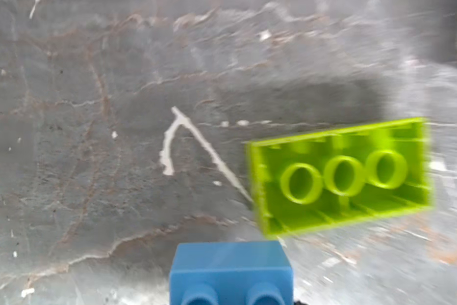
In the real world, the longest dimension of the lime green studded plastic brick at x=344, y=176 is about 6.5 cm.
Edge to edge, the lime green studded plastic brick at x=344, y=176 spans 3.2 cm.
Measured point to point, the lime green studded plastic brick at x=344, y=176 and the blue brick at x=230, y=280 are 6.0 cm apart.
